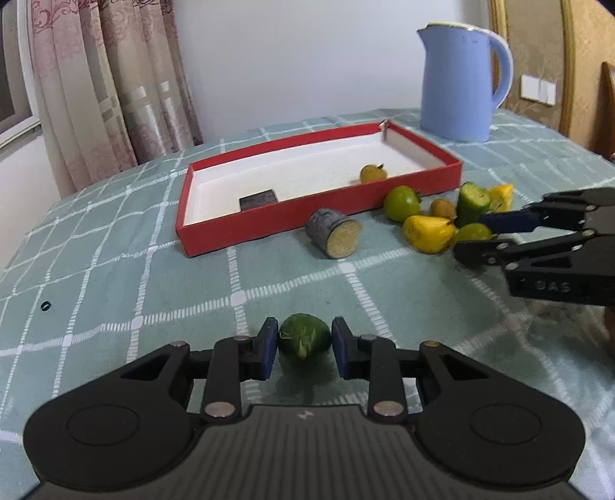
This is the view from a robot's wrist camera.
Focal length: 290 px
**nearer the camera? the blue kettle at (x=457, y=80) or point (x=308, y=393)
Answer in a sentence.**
The nearer one is point (x=308, y=393).

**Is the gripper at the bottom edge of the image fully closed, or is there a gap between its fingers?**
The gripper is partly open, with a gap between its fingers.

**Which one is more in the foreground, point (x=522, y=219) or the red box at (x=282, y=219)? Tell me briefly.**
Closer: point (x=522, y=219)

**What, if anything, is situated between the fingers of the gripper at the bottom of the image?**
A small, round, dark green object

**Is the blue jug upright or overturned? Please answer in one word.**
Upright

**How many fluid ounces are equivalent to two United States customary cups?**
16 US fluid ounces

